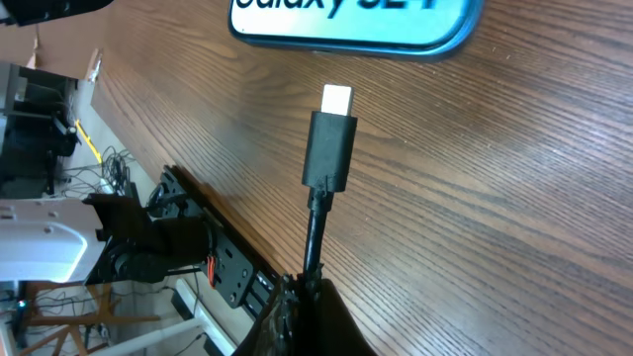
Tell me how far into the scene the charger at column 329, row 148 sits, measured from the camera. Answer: Estimated at 9.1 centimeters.
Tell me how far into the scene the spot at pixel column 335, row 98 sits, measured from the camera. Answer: Estimated at 9.0 centimeters.
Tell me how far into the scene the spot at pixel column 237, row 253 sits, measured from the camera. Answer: Estimated at 38.9 centimeters.
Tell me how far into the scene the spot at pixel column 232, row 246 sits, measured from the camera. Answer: Estimated at 39.6 centimeters.
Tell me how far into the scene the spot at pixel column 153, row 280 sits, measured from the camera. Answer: Estimated at 35.1 centimeters.
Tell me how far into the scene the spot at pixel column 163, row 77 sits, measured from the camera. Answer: Estimated at 55.3 centimeters.
